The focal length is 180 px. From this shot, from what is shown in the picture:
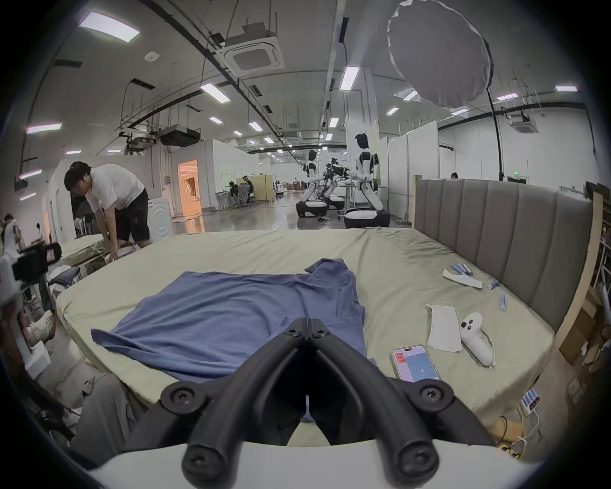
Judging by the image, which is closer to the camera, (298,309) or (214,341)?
(214,341)

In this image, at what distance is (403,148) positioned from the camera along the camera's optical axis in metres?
2.93

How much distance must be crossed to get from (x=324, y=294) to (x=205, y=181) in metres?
7.75

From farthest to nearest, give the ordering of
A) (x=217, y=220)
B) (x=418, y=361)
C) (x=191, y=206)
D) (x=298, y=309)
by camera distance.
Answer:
(x=191, y=206) > (x=217, y=220) > (x=298, y=309) > (x=418, y=361)

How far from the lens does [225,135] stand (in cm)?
674.7

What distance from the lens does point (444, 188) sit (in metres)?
0.73

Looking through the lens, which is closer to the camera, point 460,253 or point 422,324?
point 422,324

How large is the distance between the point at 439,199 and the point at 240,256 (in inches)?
41.72

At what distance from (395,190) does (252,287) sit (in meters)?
4.03

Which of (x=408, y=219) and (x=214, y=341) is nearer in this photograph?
(x=214, y=341)

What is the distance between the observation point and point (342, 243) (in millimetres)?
895

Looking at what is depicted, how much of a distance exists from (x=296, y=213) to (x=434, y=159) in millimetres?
3704

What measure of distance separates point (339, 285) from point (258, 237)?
2.298 ft

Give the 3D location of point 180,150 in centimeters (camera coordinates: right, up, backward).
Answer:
(-538.1, 404.9, -588.8)

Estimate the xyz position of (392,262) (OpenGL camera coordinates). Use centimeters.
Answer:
(33.6, -7.0, -64.3)

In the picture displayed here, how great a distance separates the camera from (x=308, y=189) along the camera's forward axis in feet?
13.31

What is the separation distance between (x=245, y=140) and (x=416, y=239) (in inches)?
339.11

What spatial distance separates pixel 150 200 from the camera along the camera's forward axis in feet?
6.76

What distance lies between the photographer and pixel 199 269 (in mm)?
649

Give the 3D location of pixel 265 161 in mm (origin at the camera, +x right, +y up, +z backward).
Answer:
(-1765, 3664, -7315)

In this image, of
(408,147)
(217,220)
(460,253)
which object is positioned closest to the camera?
(460,253)

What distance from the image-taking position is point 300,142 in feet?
24.57

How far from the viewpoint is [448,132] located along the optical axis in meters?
5.55
